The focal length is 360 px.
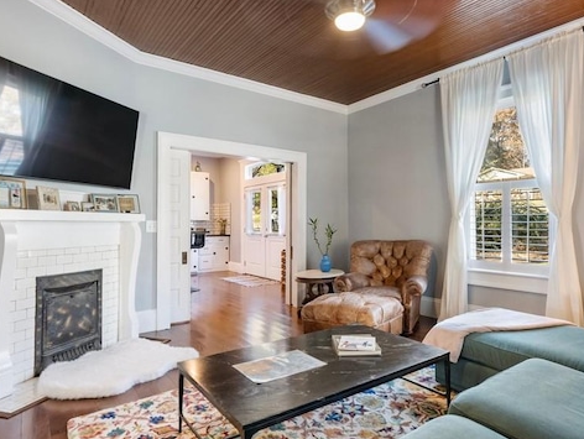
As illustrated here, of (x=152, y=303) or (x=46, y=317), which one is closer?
(x=46, y=317)

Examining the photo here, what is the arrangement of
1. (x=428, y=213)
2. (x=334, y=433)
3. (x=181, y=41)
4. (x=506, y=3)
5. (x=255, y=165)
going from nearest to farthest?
(x=334, y=433) → (x=506, y=3) → (x=181, y=41) → (x=428, y=213) → (x=255, y=165)

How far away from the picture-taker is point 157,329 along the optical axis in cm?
398

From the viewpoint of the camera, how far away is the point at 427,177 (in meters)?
4.45

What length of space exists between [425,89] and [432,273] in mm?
2297

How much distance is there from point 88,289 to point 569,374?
346 cm

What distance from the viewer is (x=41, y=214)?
2.70 metres

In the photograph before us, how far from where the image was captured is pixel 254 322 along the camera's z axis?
14.1ft

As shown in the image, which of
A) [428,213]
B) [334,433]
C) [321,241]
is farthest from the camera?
[321,241]

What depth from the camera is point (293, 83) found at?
4.73m

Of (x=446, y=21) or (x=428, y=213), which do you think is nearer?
(x=446, y=21)

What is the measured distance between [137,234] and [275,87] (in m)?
2.67

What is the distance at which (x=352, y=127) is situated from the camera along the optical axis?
5581 mm

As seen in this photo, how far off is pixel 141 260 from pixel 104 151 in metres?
1.20

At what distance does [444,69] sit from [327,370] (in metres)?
3.83

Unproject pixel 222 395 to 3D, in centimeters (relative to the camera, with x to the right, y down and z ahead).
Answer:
(-30, 77, 158)

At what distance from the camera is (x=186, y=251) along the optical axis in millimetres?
4315

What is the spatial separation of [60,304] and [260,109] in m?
3.20

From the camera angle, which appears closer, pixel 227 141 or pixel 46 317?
pixel 46 317

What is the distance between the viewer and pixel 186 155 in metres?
4.30

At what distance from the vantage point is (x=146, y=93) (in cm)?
396

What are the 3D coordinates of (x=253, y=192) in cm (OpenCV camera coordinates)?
(-92, -65, 860)

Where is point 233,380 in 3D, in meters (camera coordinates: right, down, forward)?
(-0.28, 0.77, 1.73)
